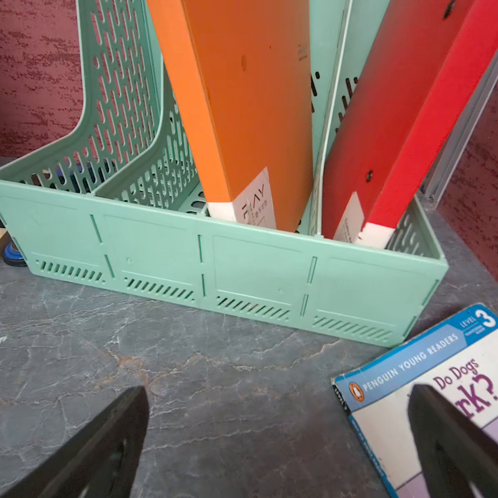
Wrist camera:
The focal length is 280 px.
Side offset from my fingertips to the orange folder located at 247,108?
Answer:
Maybe 20 millimetres left.
The green file organizer located at 161,254 sits on which side of the fingers, left or right?
Answer:
I'm going with left.
side-to-side offset of the red folder located at 398,130 from fingertips
Answer:
Estimate: 70 millimetres right.
In the eye-in-hand camera, how far vertically is the orange folder located at 247,108 from the gripper's approach line?
Answer:
Approximately 80 millimetres up.
Question for the scene: gripper goes 90 millimetres ahead in its facing direction — is the orange folder located at 247,108 still beyond it?
Answer:
Yes.
